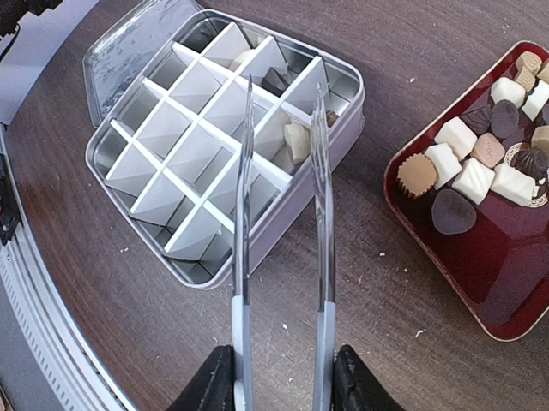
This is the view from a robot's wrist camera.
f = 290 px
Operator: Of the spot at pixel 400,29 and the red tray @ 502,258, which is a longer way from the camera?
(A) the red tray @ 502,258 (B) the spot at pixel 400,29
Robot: B
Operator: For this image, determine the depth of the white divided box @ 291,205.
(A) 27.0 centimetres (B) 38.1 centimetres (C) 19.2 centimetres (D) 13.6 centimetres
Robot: C
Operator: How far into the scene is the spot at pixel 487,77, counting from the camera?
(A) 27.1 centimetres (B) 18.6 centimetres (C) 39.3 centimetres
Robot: B
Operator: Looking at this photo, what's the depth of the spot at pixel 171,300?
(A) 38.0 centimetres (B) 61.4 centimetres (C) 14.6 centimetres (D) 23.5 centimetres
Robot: D
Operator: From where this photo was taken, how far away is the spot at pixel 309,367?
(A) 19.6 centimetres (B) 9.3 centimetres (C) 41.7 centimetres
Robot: A
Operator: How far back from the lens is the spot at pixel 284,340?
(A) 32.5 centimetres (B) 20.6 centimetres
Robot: B
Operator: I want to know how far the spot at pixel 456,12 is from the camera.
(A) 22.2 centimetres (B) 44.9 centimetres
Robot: A
